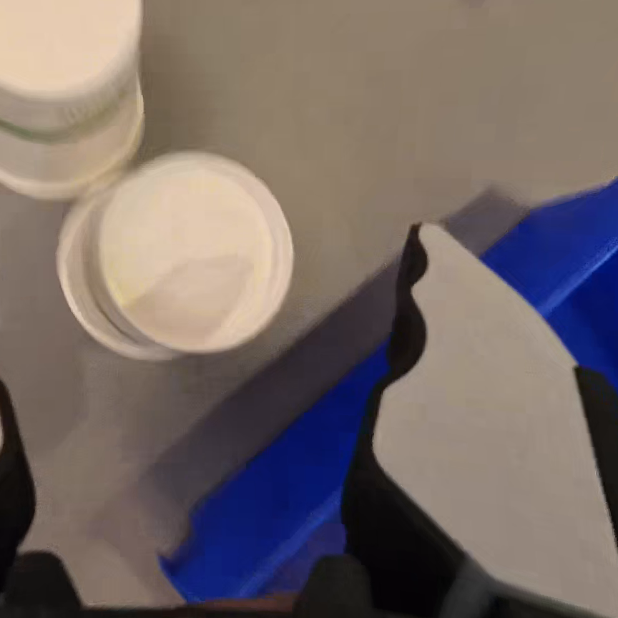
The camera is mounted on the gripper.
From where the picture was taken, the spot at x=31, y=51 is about fifteen centimetres away.
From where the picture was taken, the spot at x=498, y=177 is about thirty-six centimetres away.
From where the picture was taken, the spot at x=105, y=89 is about seventeen centimetres away.
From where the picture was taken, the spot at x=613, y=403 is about nine centimetres away.
